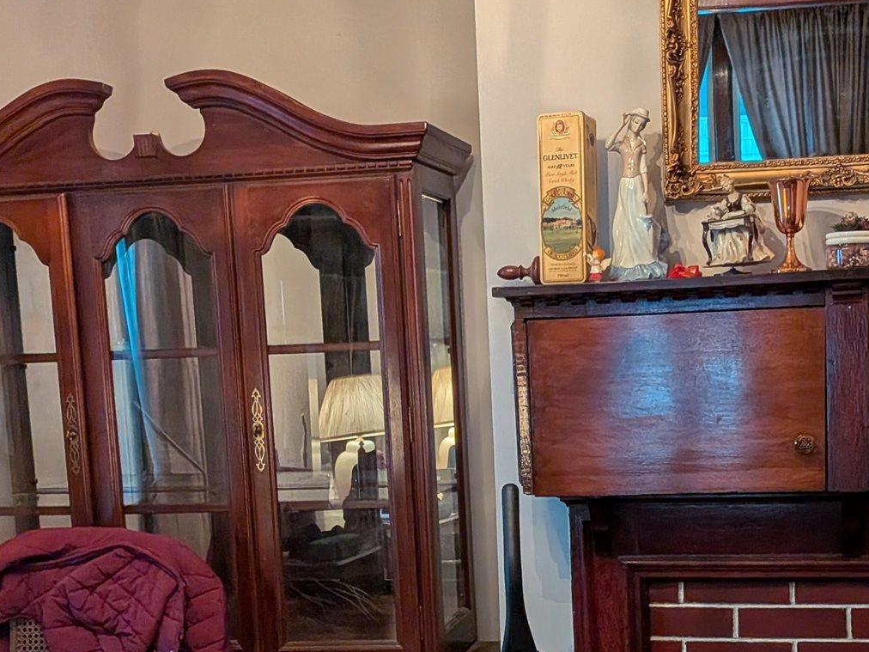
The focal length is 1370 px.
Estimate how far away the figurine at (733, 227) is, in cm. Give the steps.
Opposite edges: (729, 183), (729, 269)
Actual size ≈ 15.5 cm
Size in the image = 269 − 183 = 86 px
Distance from the camera = focal length × actual size / size in the image = 1370 × 15.5 / 86 = 246.9 cm
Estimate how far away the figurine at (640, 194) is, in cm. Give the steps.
Opposite edges: (634, 109), (638, 279)
Actual size ≈ 31.6 cm
Size in the image = √((638 − 634)² + (279 − 109)²) = 170 px
Distance from the camera = focal length × actual size / size in the image = 1370 × 31.6 / 170 = 254.7 cm
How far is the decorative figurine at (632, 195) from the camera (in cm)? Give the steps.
Opposite edges: (635, 109), (637, 279)
Actual size ≈ 31.6 cm
Size in the image = √((637 − 635)² + (279 − 109)²) = 170 px
Distance from the camera = focal length × actual size / size in the image = 1370 × 31.6 / 170 = 254.7 cm
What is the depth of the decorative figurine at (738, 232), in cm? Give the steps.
Opposite edges: (729, 182), (729, 269)
Actual size ≈ 15.5 cm
Size in the image = 269 − 182 = 87 px
Distance from the camera = focal length × actual size / size in the image = 1370 × 15.5 / 87 = 244.1 cm
